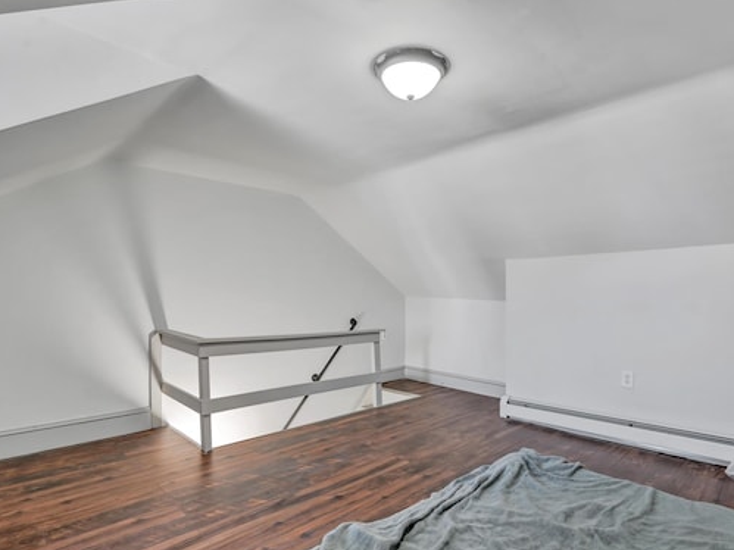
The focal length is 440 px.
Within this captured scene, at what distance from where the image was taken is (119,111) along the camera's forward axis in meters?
2.35

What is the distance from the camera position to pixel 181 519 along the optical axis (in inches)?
81.7

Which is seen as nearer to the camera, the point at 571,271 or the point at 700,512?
the point at 700,512

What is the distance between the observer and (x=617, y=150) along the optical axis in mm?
2562

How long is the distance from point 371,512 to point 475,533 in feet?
1.74

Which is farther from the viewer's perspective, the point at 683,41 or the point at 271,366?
the point at 271,366

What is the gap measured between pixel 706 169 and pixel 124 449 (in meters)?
4.07

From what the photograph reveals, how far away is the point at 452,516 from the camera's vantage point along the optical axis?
194cm

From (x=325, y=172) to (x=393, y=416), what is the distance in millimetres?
2166

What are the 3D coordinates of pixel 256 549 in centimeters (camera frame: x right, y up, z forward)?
(-46, -116, 181)

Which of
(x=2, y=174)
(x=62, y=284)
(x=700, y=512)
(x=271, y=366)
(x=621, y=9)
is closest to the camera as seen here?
(x=621, y=9)

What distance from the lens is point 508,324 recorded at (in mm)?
3833

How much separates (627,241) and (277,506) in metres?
2.87

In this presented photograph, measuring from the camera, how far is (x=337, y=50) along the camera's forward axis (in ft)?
6.51

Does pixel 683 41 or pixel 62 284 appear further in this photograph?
pixel 62 284

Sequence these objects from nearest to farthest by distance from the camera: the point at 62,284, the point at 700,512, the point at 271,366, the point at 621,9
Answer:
the point at 621,9 < the point at 700,512 < the point at 62,284 < the point at 271,366

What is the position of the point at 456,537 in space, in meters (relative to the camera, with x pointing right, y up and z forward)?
(0.38, -1.12, 1.78)

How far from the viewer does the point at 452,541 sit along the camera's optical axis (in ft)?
5.73

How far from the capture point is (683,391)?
2.84 m

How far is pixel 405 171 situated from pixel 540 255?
1.33 metres

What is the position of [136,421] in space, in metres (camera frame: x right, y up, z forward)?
(-1.79, -1.15, 3.43)

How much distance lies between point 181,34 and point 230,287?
2.50 meters

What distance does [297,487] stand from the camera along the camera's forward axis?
7.87 feet
